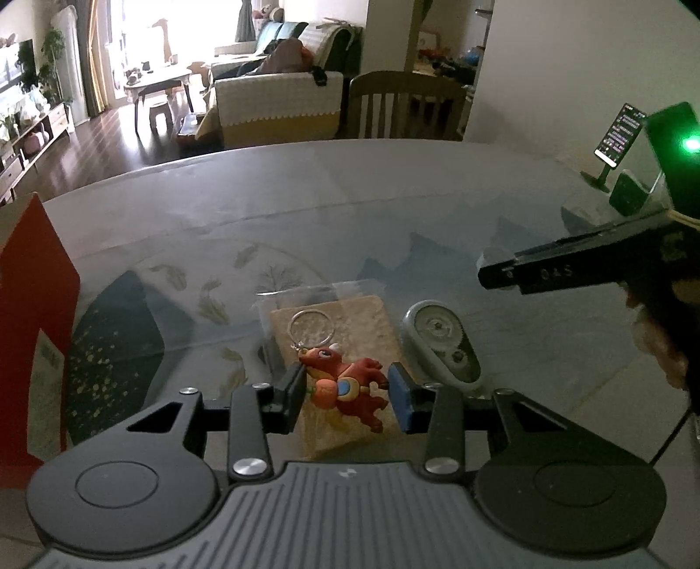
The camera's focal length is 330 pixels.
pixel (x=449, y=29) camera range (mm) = 3434
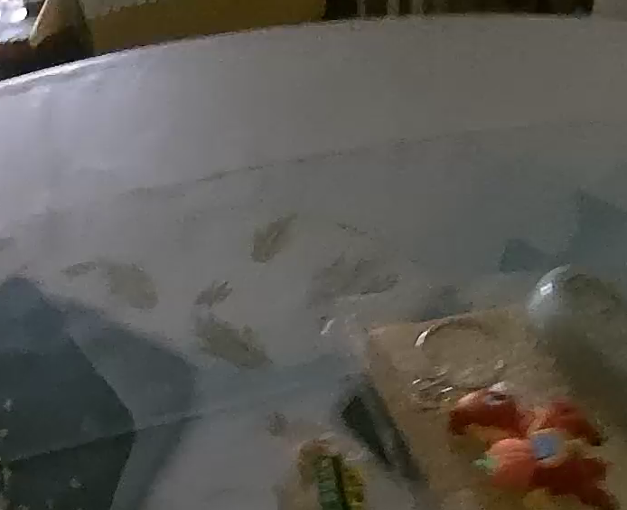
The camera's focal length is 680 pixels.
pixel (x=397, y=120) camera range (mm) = 395
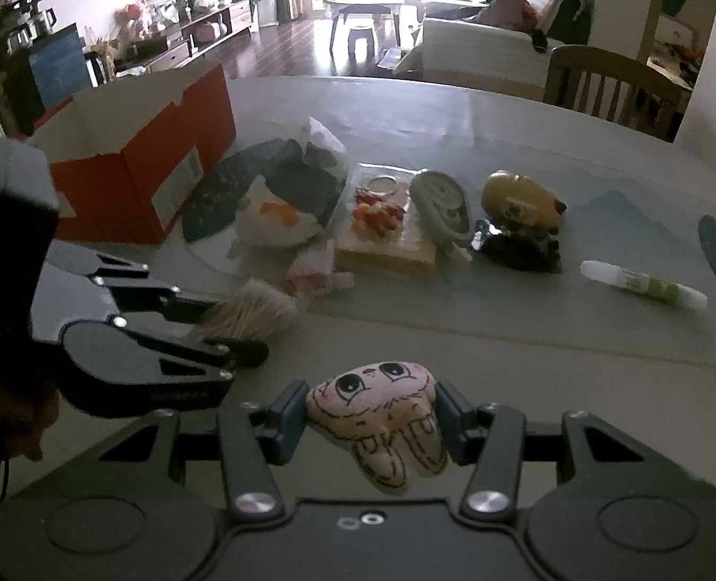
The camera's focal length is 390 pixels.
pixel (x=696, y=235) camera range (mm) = 344
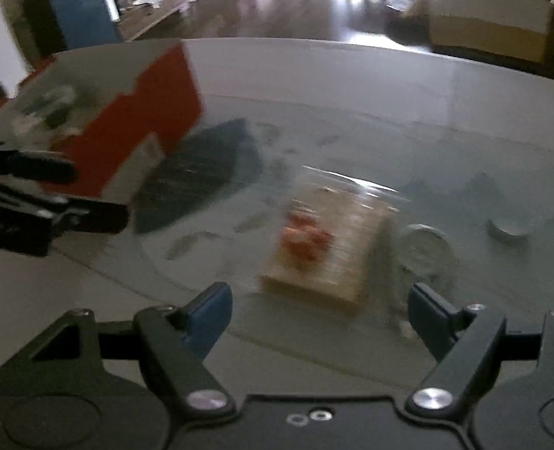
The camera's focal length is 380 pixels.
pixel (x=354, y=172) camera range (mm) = 371
